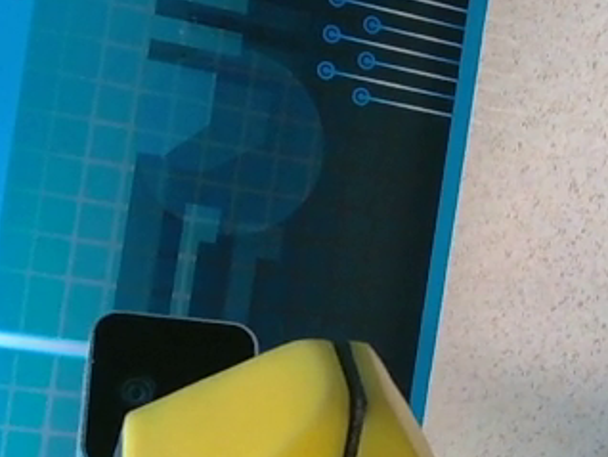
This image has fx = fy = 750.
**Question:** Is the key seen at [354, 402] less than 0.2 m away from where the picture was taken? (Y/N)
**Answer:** Y

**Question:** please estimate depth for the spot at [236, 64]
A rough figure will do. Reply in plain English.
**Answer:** It's about 0.75 m away.

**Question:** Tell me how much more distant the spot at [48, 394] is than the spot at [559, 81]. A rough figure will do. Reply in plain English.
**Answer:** It's 0.17 m farther away.

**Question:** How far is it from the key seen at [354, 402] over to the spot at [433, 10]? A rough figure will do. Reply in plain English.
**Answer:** Approximately 0.75 m.

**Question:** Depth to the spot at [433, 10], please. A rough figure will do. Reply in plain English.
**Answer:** I'd say 0.79 m.

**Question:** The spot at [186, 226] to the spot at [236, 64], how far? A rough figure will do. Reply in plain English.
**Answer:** Approximately 0.16 m.

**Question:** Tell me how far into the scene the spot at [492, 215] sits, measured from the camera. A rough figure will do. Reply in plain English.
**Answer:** 0.60 m.

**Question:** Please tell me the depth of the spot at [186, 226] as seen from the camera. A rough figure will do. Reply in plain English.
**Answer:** Maybe 0.73 m.

